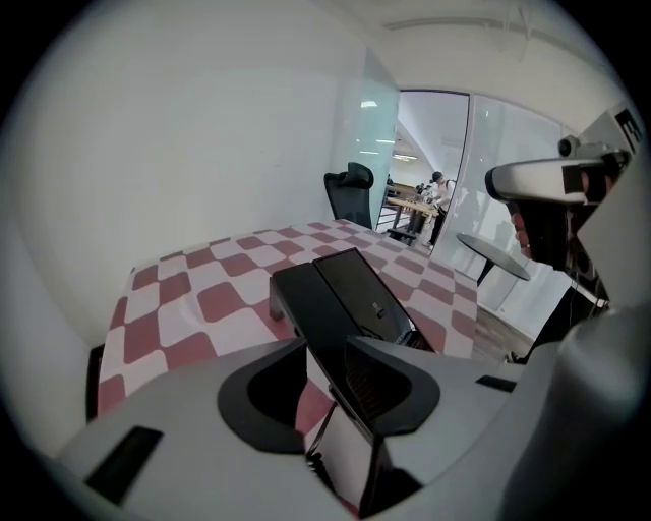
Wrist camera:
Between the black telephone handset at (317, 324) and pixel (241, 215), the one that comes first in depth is the black telephone handset at (317, 324).
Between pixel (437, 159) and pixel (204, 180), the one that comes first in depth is pixel (204, 180).
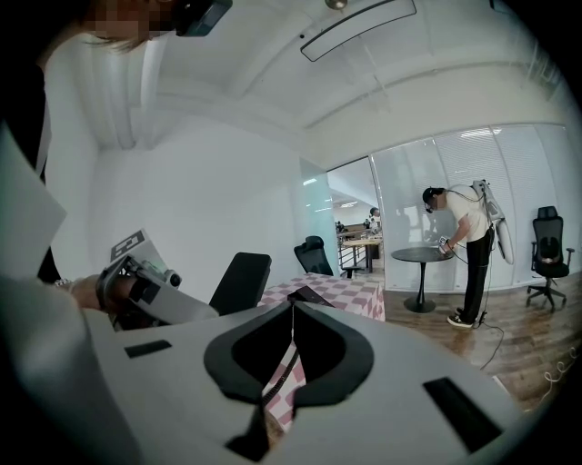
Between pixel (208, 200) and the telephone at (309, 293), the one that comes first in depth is the telephone at (309, 293).
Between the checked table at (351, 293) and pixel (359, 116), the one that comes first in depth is the checked table at (351, 293).
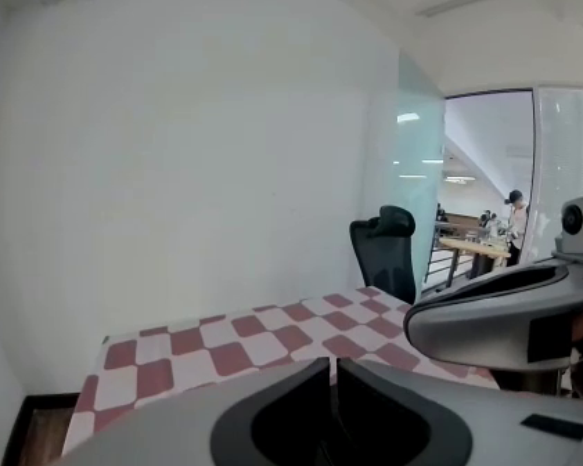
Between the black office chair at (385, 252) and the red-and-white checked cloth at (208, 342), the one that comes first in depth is the red-and-white checked cloth.
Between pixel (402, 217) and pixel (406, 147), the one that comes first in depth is pixel (402, 217).
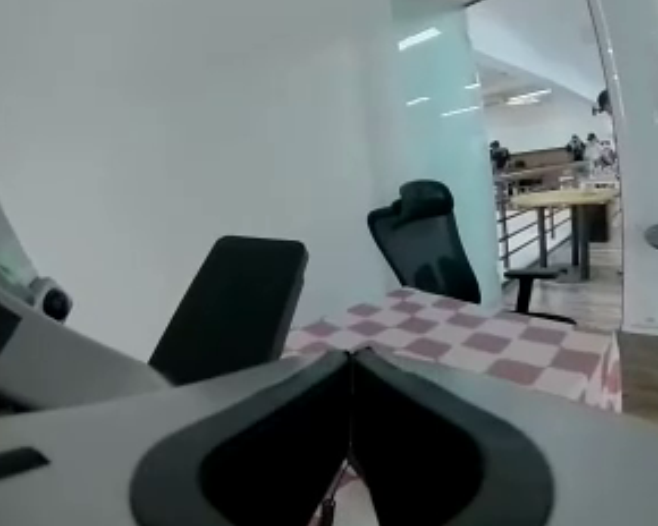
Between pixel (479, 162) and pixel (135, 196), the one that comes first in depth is pixel (135, 196).
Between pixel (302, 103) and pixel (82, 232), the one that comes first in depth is pixel (82, 232).
